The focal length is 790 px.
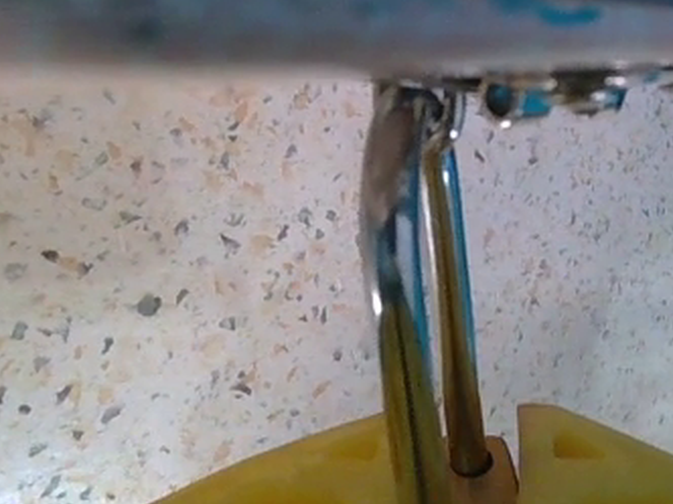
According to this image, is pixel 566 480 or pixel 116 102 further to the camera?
pixel 116 102

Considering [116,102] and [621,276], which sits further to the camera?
[621,276]

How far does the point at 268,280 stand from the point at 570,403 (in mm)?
117

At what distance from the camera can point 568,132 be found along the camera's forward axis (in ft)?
0.62

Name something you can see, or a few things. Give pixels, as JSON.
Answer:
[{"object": "thin silver shackle", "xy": [449, 260]}]

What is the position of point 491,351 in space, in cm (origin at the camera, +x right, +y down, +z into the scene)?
(3.7, 2.3, 18.7)

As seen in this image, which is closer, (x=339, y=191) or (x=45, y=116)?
(x=45, y=116)

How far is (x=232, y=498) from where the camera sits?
0.245 feet

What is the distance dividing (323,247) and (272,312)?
0.01m

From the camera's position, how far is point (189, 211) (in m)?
0.12

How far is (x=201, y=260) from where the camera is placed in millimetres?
127

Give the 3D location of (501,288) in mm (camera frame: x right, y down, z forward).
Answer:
(39, 8, 184)

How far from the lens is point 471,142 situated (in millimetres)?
164

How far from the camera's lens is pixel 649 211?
0.750ft

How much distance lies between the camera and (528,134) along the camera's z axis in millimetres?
178

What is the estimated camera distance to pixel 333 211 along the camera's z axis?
5.63 inches

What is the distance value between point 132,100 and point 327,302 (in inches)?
2.07

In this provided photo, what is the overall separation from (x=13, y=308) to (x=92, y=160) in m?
0.02
